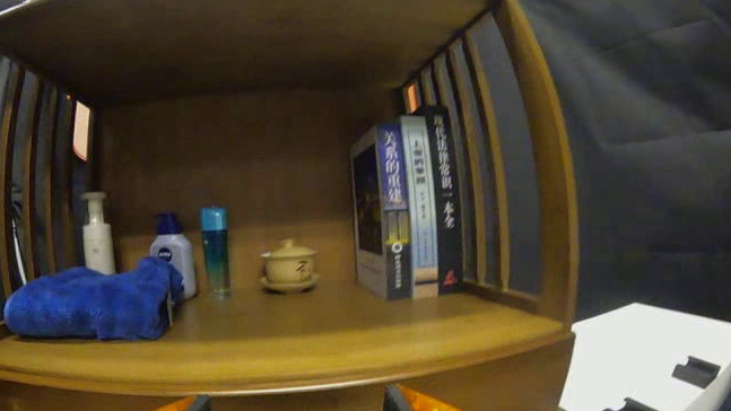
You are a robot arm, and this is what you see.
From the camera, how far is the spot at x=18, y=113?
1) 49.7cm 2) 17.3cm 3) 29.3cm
3
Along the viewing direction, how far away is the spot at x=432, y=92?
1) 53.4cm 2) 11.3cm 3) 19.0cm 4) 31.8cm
1
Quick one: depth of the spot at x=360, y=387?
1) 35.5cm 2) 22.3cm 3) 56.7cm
2
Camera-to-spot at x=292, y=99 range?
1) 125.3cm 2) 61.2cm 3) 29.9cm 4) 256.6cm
2
